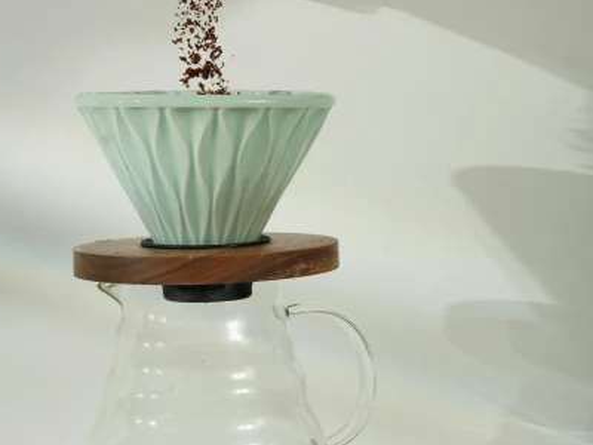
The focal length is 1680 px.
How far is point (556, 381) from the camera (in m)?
0.935
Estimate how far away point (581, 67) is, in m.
0.939
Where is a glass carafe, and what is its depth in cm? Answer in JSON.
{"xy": [212, 417], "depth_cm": 75.7}
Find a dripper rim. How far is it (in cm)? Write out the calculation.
Position in the image: (205, 98)
Opposite edges: (74, 98), (332, 98)
Span in the image = 332 - 74 = 258 px
Actual span ≈ 11.3 cm
Distance from the camera = focal length × actual span / span in the image = 1680 × 11.3 / 258 = 73.6 cm
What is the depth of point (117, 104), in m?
0.740
